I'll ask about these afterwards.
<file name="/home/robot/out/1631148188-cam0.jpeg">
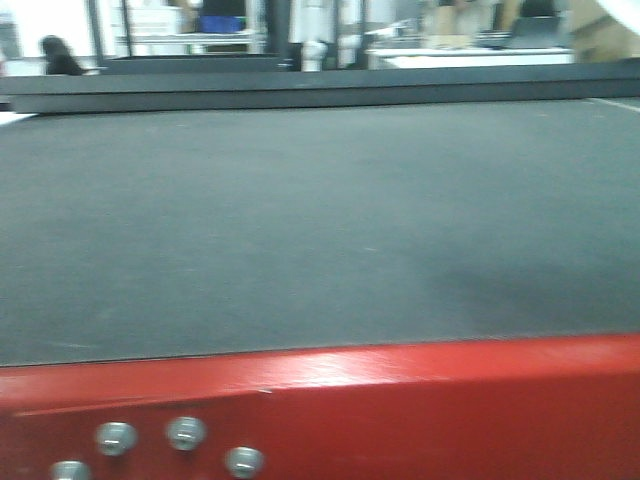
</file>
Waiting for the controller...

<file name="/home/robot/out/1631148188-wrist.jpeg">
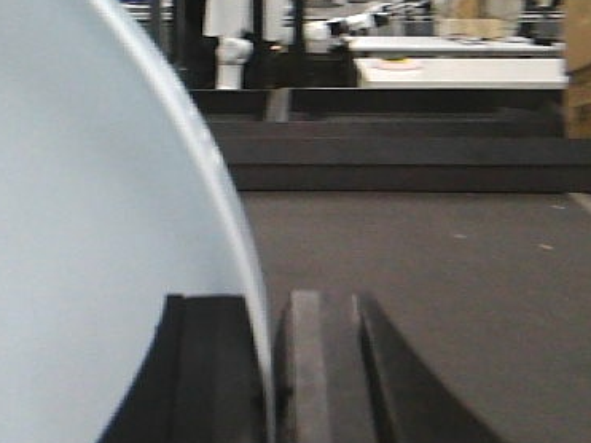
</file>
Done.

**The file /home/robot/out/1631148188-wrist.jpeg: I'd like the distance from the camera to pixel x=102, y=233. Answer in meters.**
0.137

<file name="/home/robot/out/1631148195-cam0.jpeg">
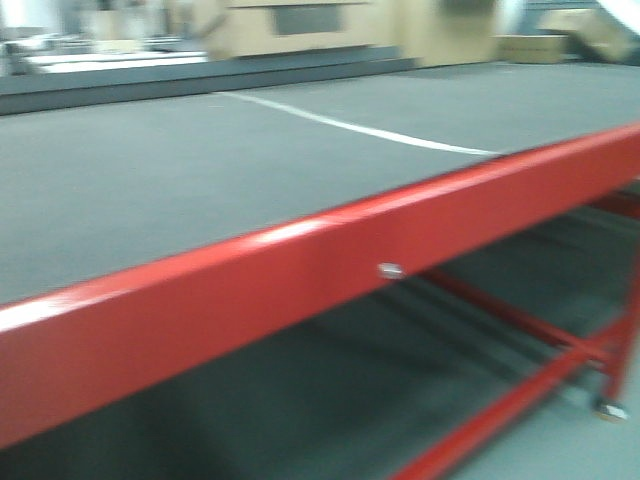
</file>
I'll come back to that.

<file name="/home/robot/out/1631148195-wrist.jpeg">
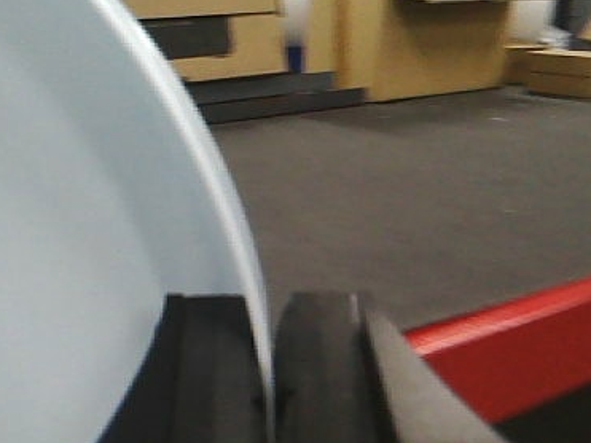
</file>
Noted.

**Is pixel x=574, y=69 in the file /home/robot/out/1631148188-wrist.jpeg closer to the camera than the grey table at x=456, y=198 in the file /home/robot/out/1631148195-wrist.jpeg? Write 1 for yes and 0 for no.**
0

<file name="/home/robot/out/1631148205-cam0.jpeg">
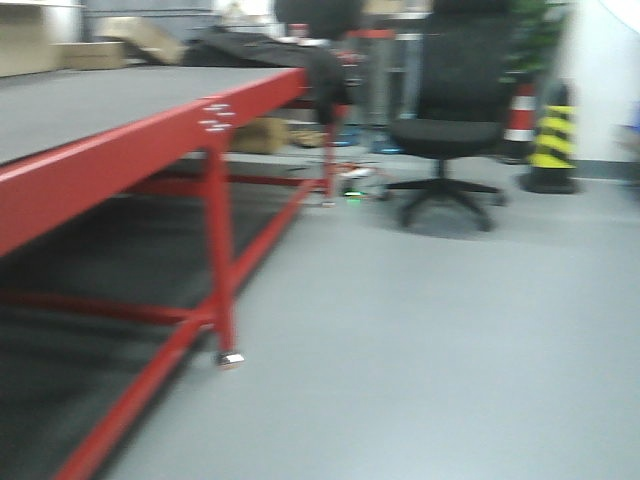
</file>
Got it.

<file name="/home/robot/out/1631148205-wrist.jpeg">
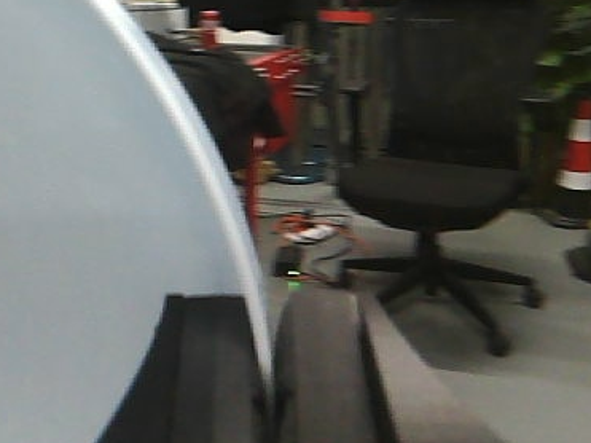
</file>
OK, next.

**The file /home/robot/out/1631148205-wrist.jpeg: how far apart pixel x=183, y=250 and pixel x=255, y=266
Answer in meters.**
0.014

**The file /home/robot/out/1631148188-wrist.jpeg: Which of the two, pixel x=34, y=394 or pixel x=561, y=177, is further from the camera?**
pixel x=561, y=177

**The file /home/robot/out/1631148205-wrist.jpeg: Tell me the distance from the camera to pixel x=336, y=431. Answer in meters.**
0.093

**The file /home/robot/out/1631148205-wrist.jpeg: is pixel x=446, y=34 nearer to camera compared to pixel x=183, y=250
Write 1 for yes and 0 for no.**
0

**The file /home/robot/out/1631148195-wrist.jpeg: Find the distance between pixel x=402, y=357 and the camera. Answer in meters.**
0.098

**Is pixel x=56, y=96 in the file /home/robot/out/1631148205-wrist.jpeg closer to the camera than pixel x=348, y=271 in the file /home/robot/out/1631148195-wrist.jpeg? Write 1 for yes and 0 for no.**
1

